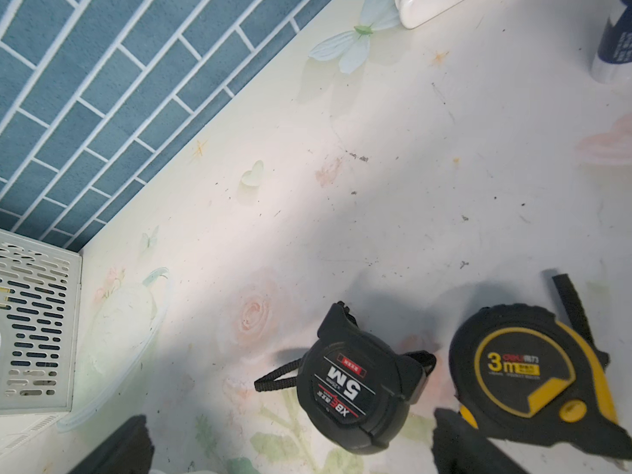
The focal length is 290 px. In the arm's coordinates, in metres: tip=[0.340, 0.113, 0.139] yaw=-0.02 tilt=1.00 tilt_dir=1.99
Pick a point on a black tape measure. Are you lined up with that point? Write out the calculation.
Black tape measure: at (358, 384)
Going straight down, the gripper lands at: (372, 412)
Offset right in the image ≈ -0.007 m
Offset up in the image ≈ 0.014 m
Image right, in the arm's axes = (cos(yaw), sin(yaw)) = (cos(-0.02), sin(-0.02)) = (1.000, -0.020)
Image up, in the arm's axes = (-sin(yaw), cos(yaw)) = (0.020, 1.000)
Move = offset right * image right + offset up * image up = -0.007 * (1.000, -0.020) + 0.014 * (0.020, 1.000) = (-0.007, 0.014) m
New position = tip + move = (0.340, 0.113) + (-0.007, 0.014) = (0.333, 0.127) m
Distance to move = sqrt((-0.007)^2 + 0.014^2) = 0.016 m
Lined up (within 0.02 m)? 0.016 < 0.02, so yes
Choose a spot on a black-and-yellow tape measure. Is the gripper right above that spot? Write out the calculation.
Black-and-yellow tape measure: at (527, 366)
Going straight down, the gripper lands at: (372, 412)
Offset right in the image ≈ 0.075 m
Offset up in the image ≈ 0.021 m
Image right, in the arm's axes = (cos(yaw), sin(yaw)) = (cos(-0.02), sin(-0.02)) = (1.000, -0.020)
Image up, in the arm's axes = (-sin(yaw), cos(yaw)) = (0.020, 1.000)
Move = offset right * image right + offset up * image up = 0.075 * (1.000, -0.020) + 0.021 * (0.020, 1.000) = (0.075, 0.019) m
New position = tip + move = (0.340, 0.113) + (0.075, 0.019) = (0.415, 0.132) m
Distance to move = sqrt(0.075^2 + 0.019^2) = 0.077 m
Lined up (within 0.02 m)? 0.077 >= 0.02, so no
